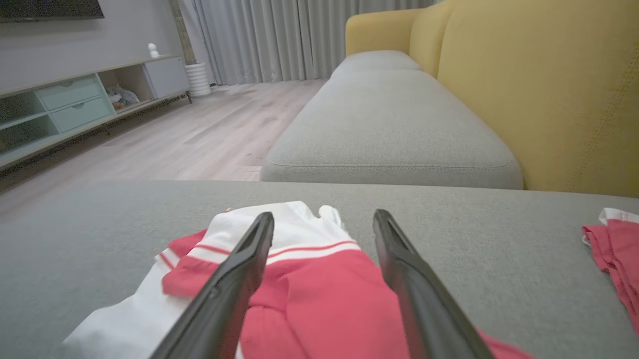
1. Looking at this photo, is pixel (206, 144) or pixel (392, 127) farther from where the picture was taken?
pixel (206, 144)
2. Which one's further back, pixel (225, 96) or pixel (48, 288)?
pixel (225, 96)
3. Who's closer to the camera, pixel (493, 302) or pixel (254, 84)?
pixel (493, 302)
4. Camera distance of pixel (481, 221)?
27.0 cm
